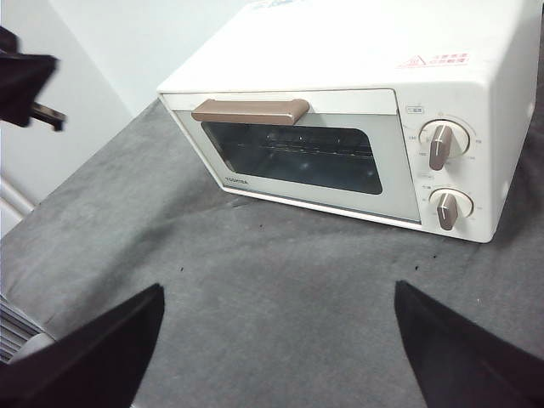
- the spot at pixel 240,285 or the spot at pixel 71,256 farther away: the spot at pixel 71,256
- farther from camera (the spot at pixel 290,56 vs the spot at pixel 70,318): the spot at pixel 70,318
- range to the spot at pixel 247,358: 16 inches
